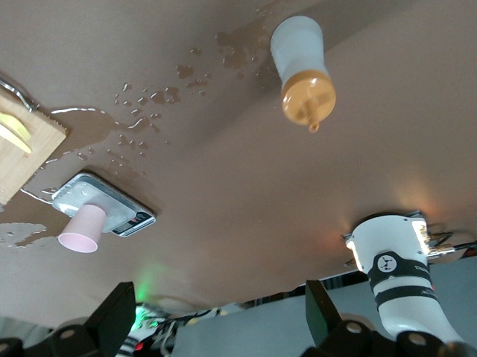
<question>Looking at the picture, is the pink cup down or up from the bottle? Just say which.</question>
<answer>down</answer>
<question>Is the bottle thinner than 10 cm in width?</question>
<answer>yes</answer>
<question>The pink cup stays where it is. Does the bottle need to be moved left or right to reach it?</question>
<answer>left</answer>
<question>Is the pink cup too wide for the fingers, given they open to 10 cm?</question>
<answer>no</answer>
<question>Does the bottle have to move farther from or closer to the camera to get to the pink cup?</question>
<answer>farther</answer>
